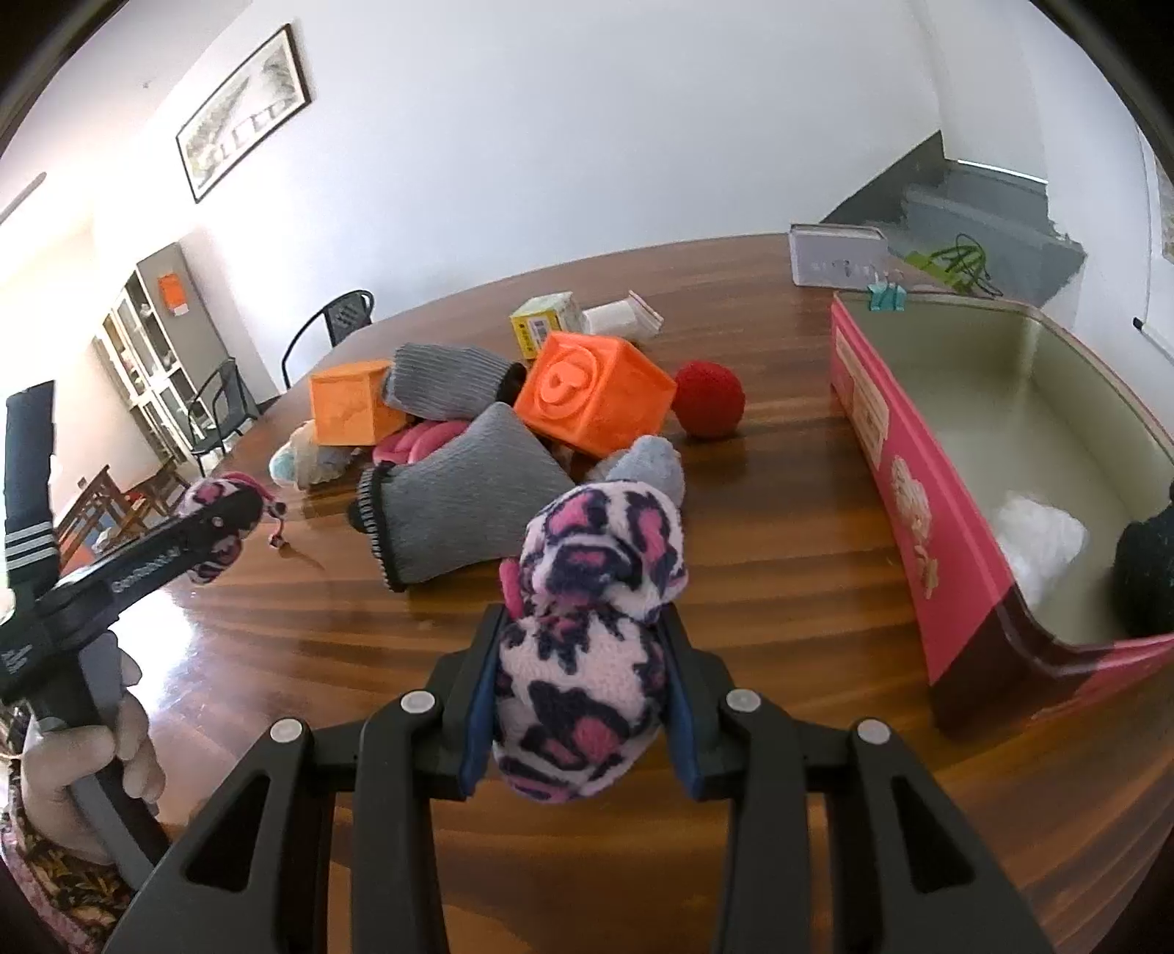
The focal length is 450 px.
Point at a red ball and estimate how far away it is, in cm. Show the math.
Position in the image: (709, 401)
Edges: (704, 441), (713, 362)
Size in pixels = √((713 − 704)² + (441 − 362)²) = 80 px
Actual size ≈ 4.2 cm
Distance from the camera = focal length × actual size / size in pixels = 450 × 4.2 / 80 = 23.6 cm
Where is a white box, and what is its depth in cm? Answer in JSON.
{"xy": [841, 254], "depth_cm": 34.7}
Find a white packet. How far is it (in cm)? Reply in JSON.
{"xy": [624, 316], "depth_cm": 33.3}
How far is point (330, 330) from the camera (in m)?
1.88
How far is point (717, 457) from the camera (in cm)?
22.6
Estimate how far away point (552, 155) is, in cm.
145.1
